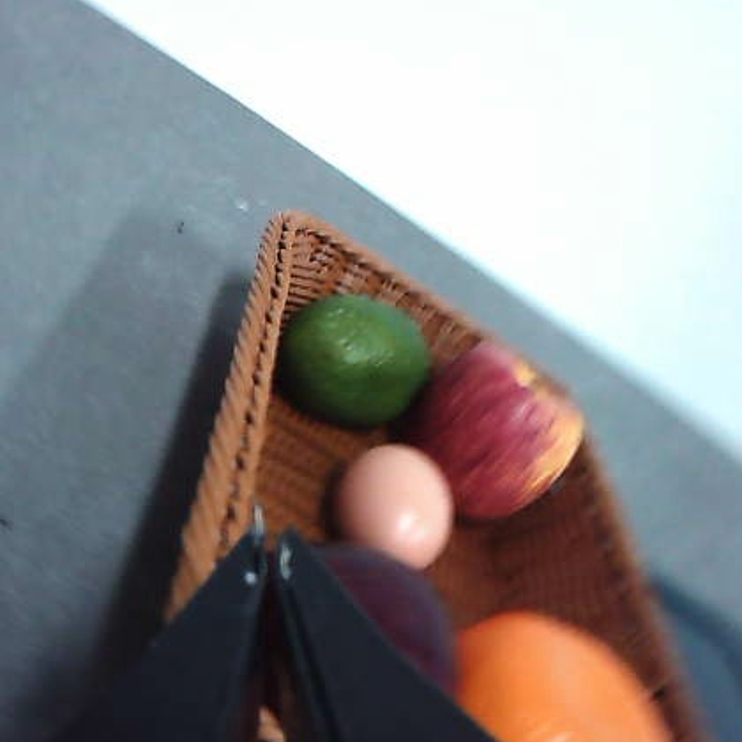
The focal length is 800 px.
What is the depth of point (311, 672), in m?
0.09
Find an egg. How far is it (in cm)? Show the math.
Location: (393, 506)
Edges: (342, 477), (450, 524)
Apparent size = √((450 − 342)² + (524 − 477)²) = 118 px
Physical size ≈ 4.4 cm
Distance = focal length × physical size ÷ apparent size = 800 × 4.4 ÷ 118 = 29.8 cm
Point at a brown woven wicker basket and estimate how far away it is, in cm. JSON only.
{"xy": [559, 559], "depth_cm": 35.3}
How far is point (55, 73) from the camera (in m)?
0.52
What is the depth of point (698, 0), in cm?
62.6
